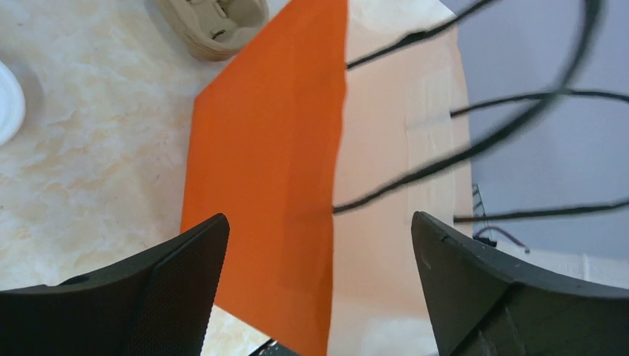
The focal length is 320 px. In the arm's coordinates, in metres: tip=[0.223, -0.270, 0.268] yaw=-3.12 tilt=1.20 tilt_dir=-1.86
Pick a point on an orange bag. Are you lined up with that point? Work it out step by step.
Orange bag: pixel (265, 136)
Going straight down, the gripper lands at: (174, 236)
Offset right in the image ≈ 0.005 m
Offset up in the image ≈ 0.061 m
Image right, in the arm's axes = (cos(yaw), sin(yaw)) = (cos(-3.12), sin(-3.12)) = (-1.000, -0.022)
Image up, in the arm's axes = (-sin(yaw), cos(yaw)) = (0.022, -1.000)
Move = offset right × image right + offset up × image up = 0.005 × (-1.000, -0.022) + 0.061 × (0.022, -1.000) = (-0.004, -0.061) m
Target = tip + move = (0.223, -0.270) + (-0.004, -0.061) = (0.219, -0.331) m
Length of the move = √((-0.004)² + (-0.061)²) = 0.061 m
Lined up (within 0.02 m)? 0.061 ≥ 0.02, so no
